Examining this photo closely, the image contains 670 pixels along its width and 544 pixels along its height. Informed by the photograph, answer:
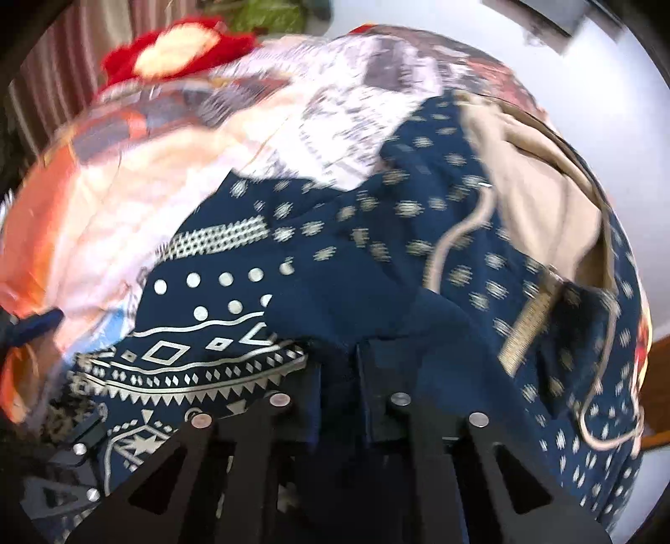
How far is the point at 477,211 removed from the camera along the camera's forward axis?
0.425 feet

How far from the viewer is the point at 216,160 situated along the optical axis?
6.39 inches

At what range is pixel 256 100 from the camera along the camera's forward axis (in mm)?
175

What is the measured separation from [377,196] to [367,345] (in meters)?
0.081

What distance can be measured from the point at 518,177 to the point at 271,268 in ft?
0.596

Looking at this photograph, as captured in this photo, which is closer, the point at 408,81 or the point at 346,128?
the point at 346,128

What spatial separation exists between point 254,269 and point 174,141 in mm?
125

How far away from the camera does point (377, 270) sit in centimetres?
13.4

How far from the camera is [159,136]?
13.6 cm

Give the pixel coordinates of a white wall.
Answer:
(628, 126)

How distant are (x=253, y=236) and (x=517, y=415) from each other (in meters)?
0.177

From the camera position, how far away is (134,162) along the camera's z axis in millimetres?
125

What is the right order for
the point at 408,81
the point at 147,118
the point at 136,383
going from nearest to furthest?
the point at 136,383, the point at 147,118, the point at 408,81

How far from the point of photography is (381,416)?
0.232ft

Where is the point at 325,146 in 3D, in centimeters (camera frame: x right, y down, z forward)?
(-0.9, -10.4, 18.1)

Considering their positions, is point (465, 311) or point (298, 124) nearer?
point (465, 311)

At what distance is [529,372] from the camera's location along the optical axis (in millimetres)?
111

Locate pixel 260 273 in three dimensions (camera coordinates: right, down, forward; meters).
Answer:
(-0.044, -0.003, 0.141)

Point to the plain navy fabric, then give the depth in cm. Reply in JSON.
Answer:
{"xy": [369, 318], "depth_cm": 12.2}
